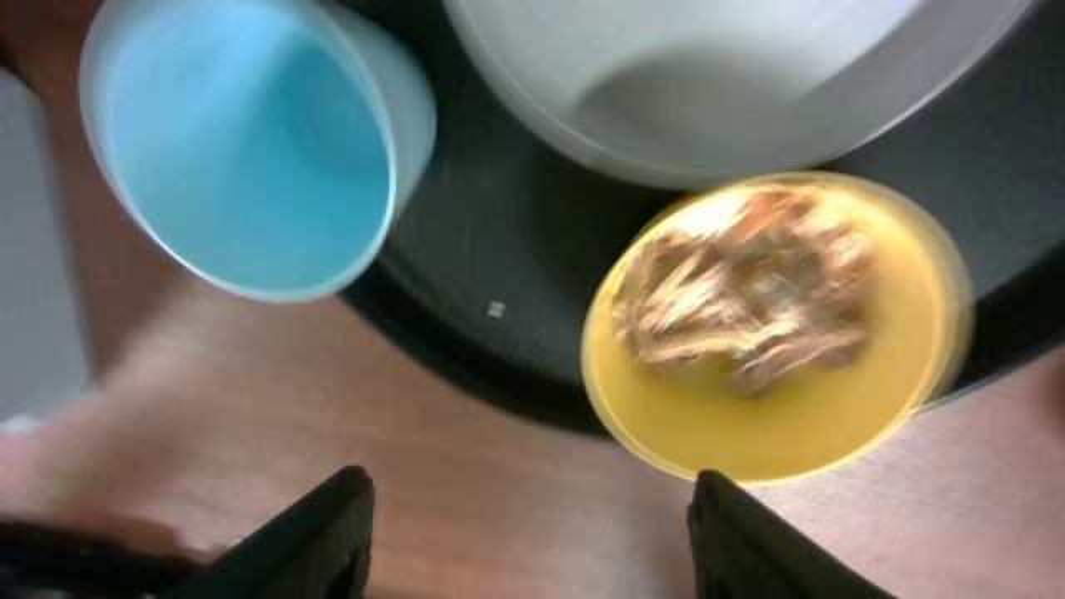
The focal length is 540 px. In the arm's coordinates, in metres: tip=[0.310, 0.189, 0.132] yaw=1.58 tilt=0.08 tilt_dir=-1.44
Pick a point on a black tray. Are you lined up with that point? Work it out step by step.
Black tray: at (520, 225)
Spot straight below the gripper: (555, 239)
Offset right in the image ≈ -0.015 m
Offset up in the image ≈ 0.005 m
Image right, in the arm's axes = (cos(yaw), sin(yaw)) = (cos(1.58), sin(1.58)) = (-0.009, 1.000)
Image up, in the arm's axes = (-sin(yaw), cos(yaw)) = (-1.000, -0.009)
Move = offset right × image right + offset up × image up = -0.015 × (-0.009, 1.000) + 0.005 × (-1.000, -0.009) = (-0.005, -0.015) m
New position = tip + move = (0.310, 0.189) + (-0.005, -0.015) = (0.305, 0.174) m
Distance to move = √((-0.005)² + (-0.015)²) = 0.016 m
Lined up (within 0.02 m)? 0.016 < 0.02, so yes
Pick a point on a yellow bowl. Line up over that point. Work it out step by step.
Yellow bowl: at (774, 438)
Spot straight below the gripper: (555, 239)
Offset right in the image ≈ 0.093 m
Offset up in the image ≈ -0.076 m
Image right, in the arm's axes = (cos(yaw), sin(yaw)) = (cos(1.58), sin(1.58)) = (-0.009, 1.000)
Image up, in the arm's axes = (-sin(yaw), cos(yaw)) = (-1.000, -0.009)
Move = offset right × image right + offset up × image up = 0.093 × (-0.009, 1.000) + (-0.076) × (-1.000, -0.009) = (0.075, 0.094) m
New position = tip + move = (0.310, 0.189) + (0.075, 0.094) = (0.385, 0.283) m
Distance to move = √(0.075² + 0.094²) = 0.120 m
Lined up before moving (within 0.02 m)? 0.120 ≥ 0.02, so no
